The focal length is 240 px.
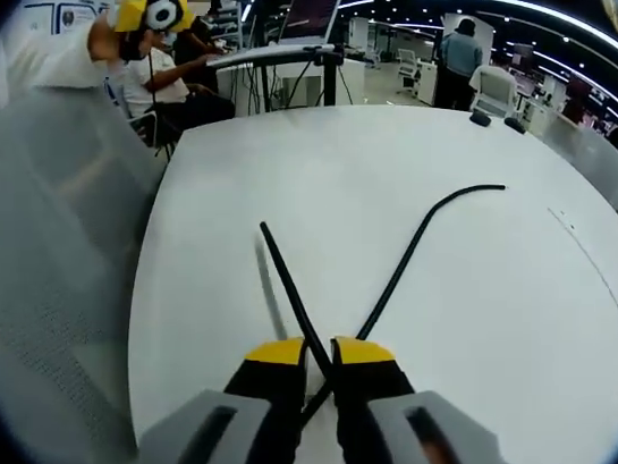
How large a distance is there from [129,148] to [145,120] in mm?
1131

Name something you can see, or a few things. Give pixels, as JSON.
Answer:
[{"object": "black cable", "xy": [413, 244]}]

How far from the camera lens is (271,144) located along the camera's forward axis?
13.86 inches

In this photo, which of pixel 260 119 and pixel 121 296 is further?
pixel 260 119

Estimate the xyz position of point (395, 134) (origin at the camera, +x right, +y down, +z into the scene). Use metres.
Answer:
(0.154, -0.177, 0.387)

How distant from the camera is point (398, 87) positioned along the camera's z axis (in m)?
3.662

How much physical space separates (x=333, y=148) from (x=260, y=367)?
31.8 centimetres

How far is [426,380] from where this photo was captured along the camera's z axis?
0.118 m

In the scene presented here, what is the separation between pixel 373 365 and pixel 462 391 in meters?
0.096

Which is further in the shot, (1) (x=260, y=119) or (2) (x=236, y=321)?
(1) (x=260, y=119)

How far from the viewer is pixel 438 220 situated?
22.4cm

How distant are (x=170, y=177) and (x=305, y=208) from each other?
8.46 inches

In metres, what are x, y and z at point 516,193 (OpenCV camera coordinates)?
(0.324, -0.062, 0.267)

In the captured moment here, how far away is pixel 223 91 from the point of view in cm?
145.5

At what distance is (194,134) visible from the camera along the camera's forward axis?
41.6 centimetres

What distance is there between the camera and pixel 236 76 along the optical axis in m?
1.356

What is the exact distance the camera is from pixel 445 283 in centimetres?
17.0

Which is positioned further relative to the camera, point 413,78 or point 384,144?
point 413,78
